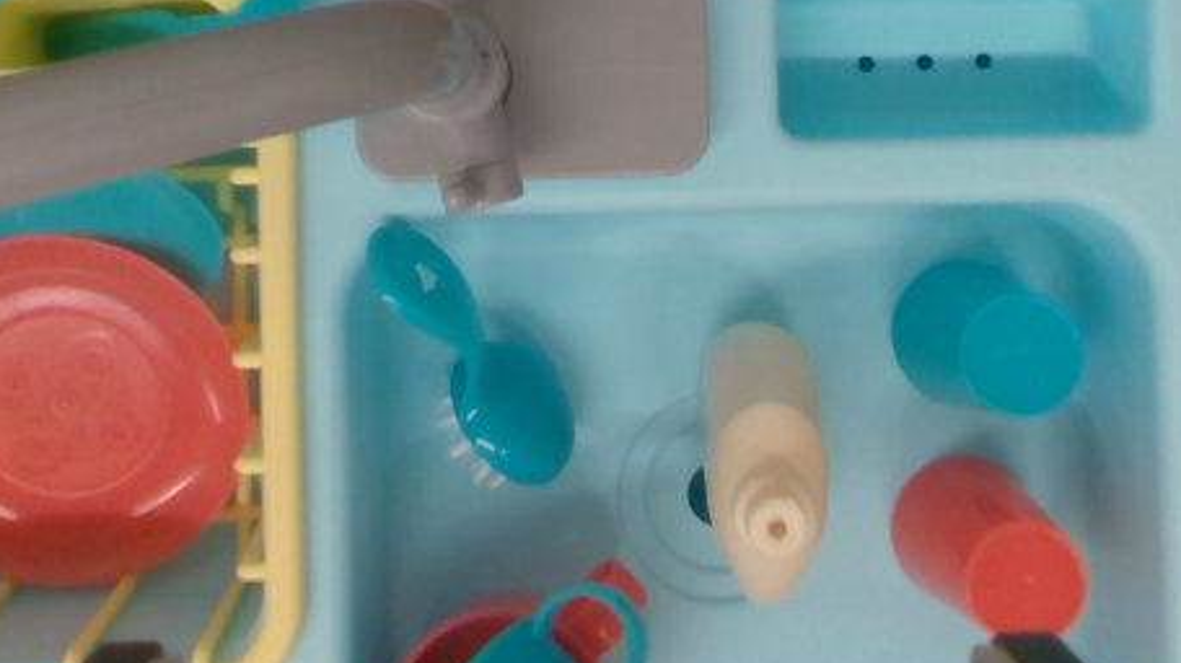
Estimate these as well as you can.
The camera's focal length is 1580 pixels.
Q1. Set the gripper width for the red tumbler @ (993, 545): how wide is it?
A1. 3.4 centimetres

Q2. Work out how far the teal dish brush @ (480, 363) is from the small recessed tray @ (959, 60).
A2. 15.3 centimetres

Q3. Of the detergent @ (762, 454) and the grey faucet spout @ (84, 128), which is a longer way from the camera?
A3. the detergent

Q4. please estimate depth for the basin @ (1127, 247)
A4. 39.7 centimetres

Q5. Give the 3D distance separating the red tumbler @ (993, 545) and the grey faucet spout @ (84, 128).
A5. 27.0 centimetres

